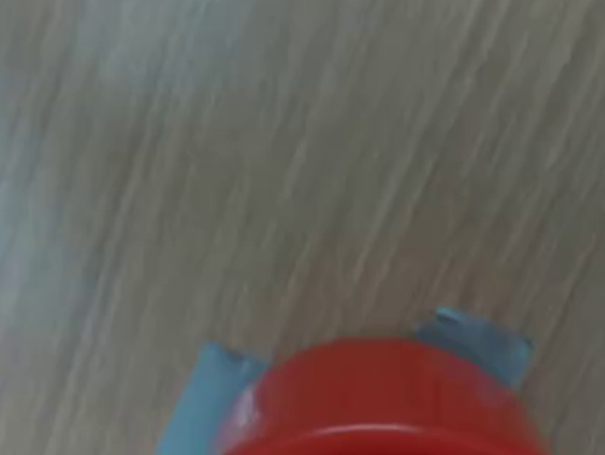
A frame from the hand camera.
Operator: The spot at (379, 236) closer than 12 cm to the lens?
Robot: no
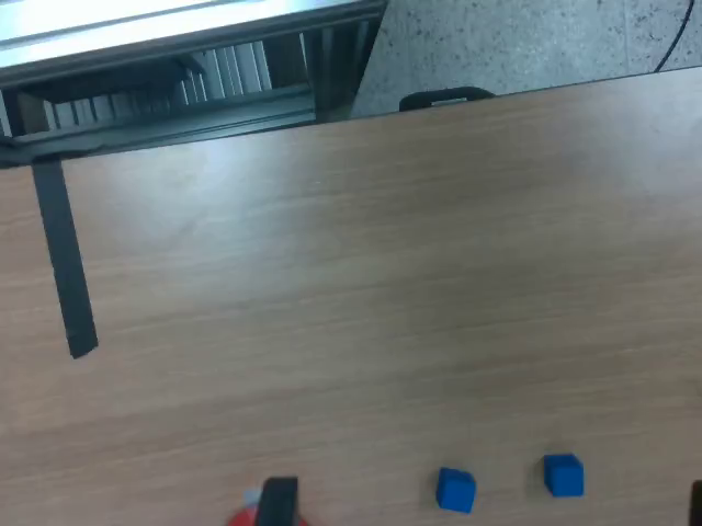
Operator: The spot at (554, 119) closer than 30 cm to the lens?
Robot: no
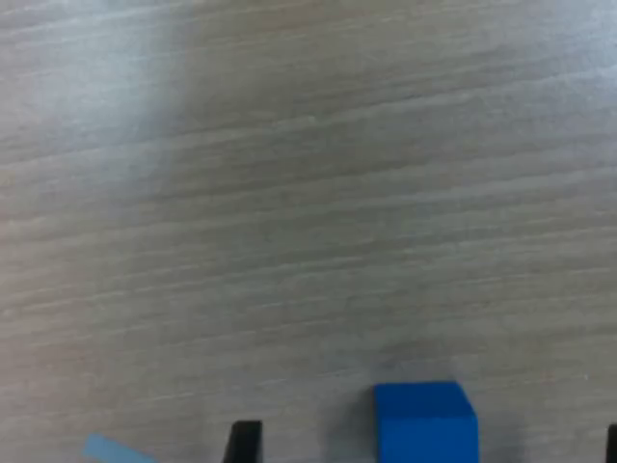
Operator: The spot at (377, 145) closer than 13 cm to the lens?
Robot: no
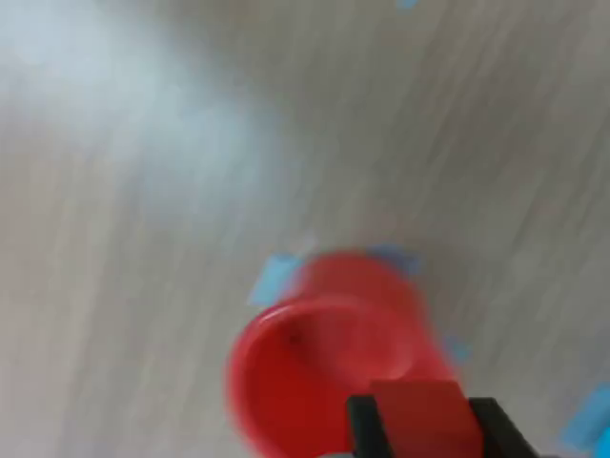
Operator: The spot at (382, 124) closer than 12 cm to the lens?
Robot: no
